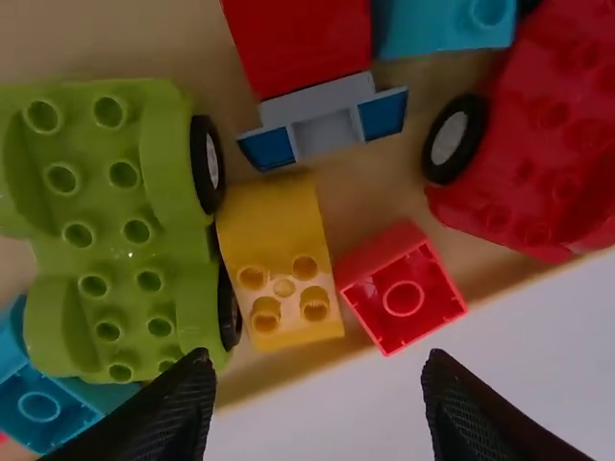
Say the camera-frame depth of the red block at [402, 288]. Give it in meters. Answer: Maybe 0.126 m.
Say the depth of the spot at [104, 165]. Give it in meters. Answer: Maybe 0.101 m.
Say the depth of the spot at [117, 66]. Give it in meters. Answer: Maybe 0.112 m.
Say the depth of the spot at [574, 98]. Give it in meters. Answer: Maybe 0.098 m.
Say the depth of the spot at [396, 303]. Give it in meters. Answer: Maybe 0.124 m.
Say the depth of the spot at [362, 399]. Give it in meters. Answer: Maybe 0.167 m.
